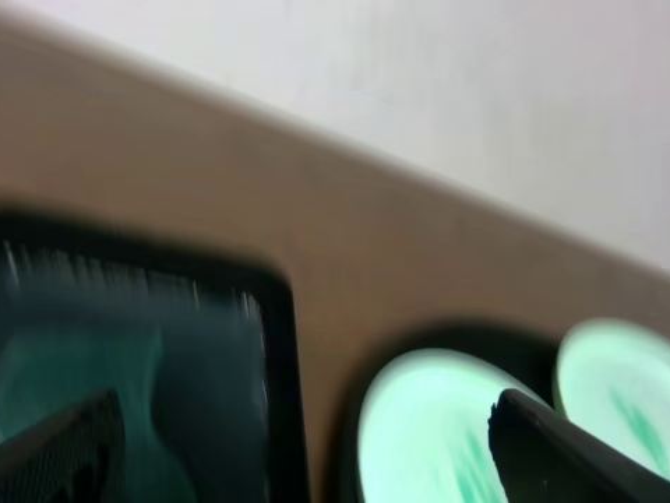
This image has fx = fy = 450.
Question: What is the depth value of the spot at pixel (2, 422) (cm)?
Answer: That's 17.5 centimeters.

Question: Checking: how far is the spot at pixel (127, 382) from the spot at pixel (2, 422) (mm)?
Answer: It's about 51 millimeters.

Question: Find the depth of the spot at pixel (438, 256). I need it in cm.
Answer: 48.5 centimeters or so.

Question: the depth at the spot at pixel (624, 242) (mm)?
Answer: That's 723 millimeters.

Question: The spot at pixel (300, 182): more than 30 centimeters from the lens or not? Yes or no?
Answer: Yes

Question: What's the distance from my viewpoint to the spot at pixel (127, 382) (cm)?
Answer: That's 20.8 centimeters.

